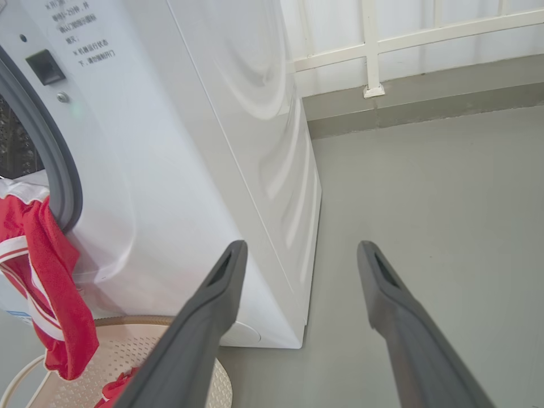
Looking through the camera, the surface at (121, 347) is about 47.2cm away.
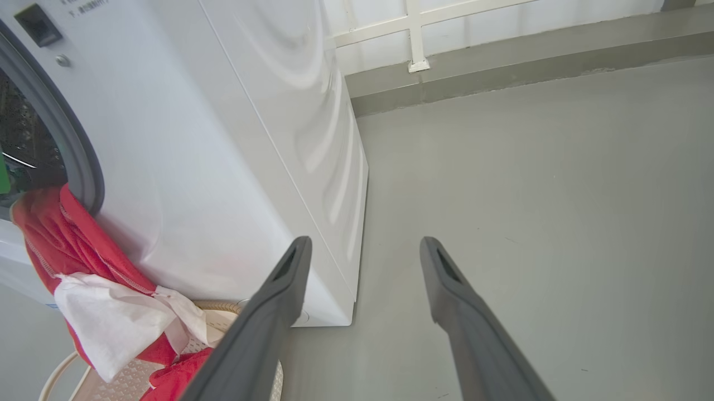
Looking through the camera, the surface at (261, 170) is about 23.6cm away.
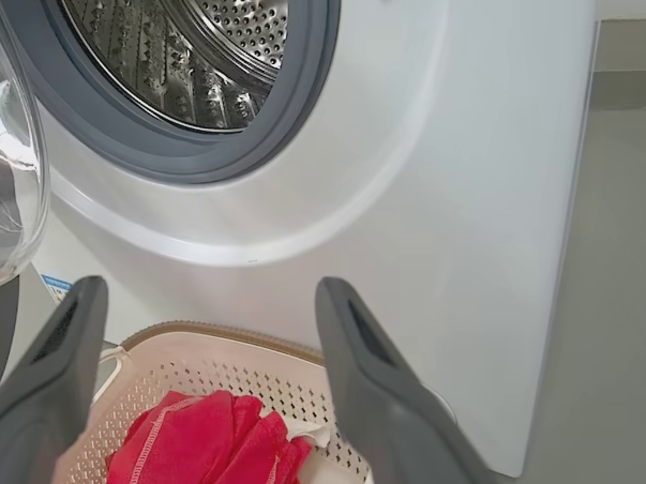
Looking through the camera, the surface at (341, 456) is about 52.0cm away.
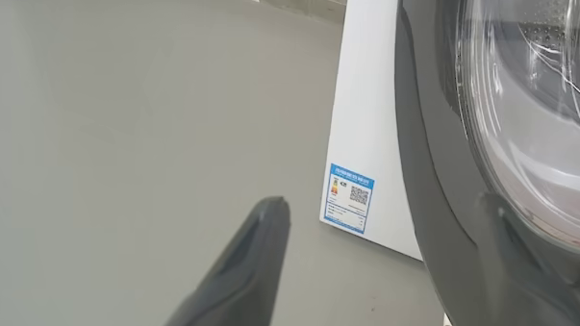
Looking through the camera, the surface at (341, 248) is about 70.8cm away.
